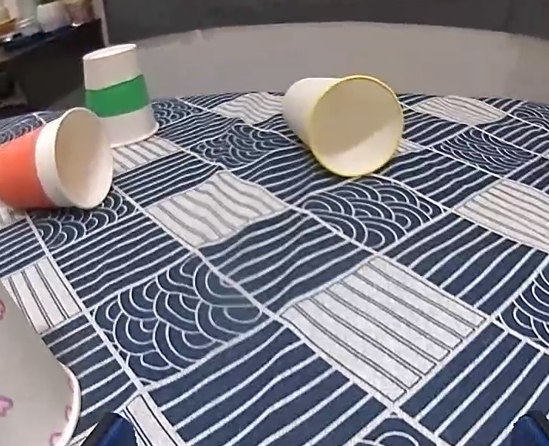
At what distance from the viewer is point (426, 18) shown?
90.7 centimetres

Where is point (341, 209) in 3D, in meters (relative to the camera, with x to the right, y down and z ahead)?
(0.043, -0.009, 0.307)

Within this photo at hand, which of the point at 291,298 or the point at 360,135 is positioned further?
the point at 360,135

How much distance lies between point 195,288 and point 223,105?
30.7 cm

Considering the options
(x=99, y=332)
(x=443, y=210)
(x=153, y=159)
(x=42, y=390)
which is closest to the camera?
(x=42, y=390)

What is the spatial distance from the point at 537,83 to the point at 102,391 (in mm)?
1063

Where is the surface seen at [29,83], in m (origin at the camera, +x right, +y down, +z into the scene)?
(-0.490, -0.291, 0.835)

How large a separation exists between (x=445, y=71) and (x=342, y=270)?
2.831 feet

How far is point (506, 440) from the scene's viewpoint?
155 millimetres

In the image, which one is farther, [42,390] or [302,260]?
[302,260]

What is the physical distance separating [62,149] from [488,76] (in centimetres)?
92.6

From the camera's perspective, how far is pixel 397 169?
1.130 ft

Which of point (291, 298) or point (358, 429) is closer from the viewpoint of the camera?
point (358, 429)

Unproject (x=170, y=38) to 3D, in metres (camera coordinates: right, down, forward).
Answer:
(-0.246, -0.436, 1.037)

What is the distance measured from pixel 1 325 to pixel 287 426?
116 mm

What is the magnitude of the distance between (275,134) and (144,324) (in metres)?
0.238

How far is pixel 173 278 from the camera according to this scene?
0.843 feet

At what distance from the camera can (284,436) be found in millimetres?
169

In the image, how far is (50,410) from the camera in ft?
0.548

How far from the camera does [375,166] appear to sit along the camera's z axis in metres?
0.348

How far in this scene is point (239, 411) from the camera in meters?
0.182

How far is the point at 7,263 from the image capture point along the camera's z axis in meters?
0.291

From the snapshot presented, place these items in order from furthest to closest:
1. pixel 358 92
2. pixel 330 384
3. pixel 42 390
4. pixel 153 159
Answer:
1. pixel 153 159
2. pixel 358 92
3. pixel 330 384
4. pixel 42 390
